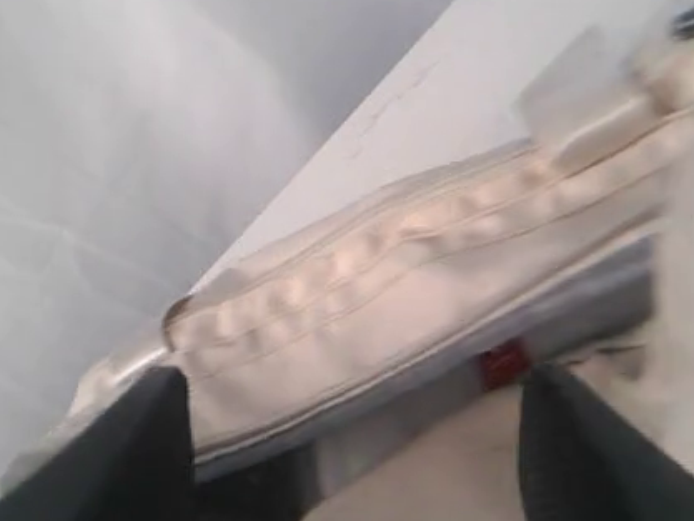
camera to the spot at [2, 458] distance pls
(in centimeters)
73.4 centimeters
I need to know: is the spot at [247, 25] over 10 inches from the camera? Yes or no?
yes
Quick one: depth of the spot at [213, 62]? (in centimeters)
58.9 centimeters
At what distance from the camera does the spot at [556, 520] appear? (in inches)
4.0 inches
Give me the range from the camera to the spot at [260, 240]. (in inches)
24.0 inches
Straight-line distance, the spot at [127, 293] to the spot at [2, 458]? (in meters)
0.192 meters
